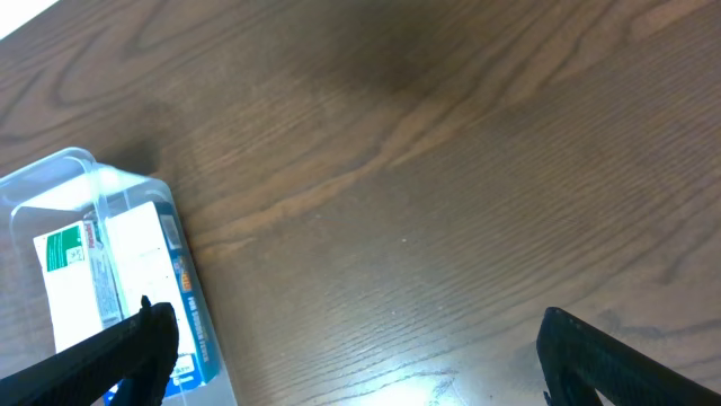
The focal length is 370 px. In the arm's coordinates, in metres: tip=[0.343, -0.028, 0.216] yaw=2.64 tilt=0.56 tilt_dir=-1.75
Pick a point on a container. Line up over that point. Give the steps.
Container: at (65, 187)
Going straight down, the gripper lands at: (409, 268)
Offset right in the picture ≈ -0.295 m
Offset up in the picture ≈ 0.068 m
Picture right, in the arm's axes = (cos(yaw), sin(yaw)) = (cos(2.64), sin(2.64)) = (-0.877, 0.481)
Picture up, in the arm's axes = (-sin(yaw), cos(yaw)) = (-0.481, -0.877)
Move = offset right × picture right + offset up × picture up = -0.295 × (-0.877, 0.481) + 0.068 × (-0.481, -0.877) = (0.226, -0.202) m
Goal = tip + move = (0.343, -0.028) + (0.226, -0.202) = (0.569, -0.230) m
Distance to move = √(0.226² + (-0.202)²) = 0.303 m
Lined up already (within 0.02 m)? 0.303 ≥ 0.02, so no
